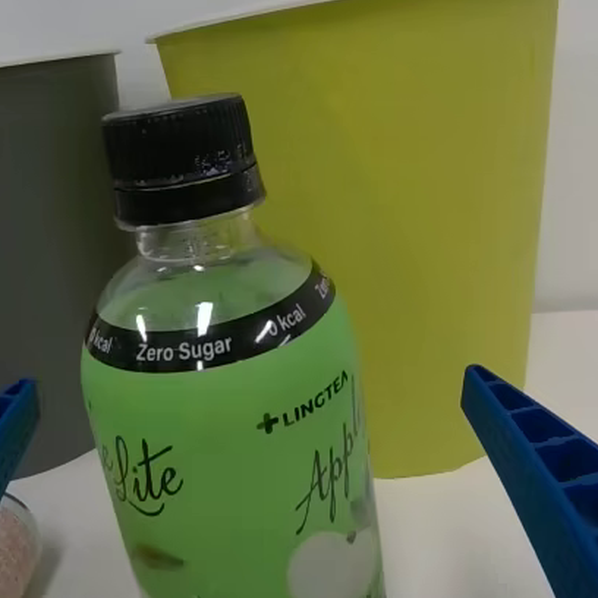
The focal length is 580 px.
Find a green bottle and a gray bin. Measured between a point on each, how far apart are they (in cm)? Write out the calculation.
Green bottle: at (224, 406), depth ≈ 10.3 cm
Gray bin: at (8, 227), depth ≈ 28.7 cm
Offset across the image ≈ 12.1 cm
Depth offset = 28.7 - 10.3 = 18.4 cm
Distance = √(offset across the image² + depth offset²) = √(12.1² + 18.4²) = 22.0 cm
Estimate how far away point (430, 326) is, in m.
0.257
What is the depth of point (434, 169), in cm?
23.0
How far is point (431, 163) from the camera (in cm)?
22.9
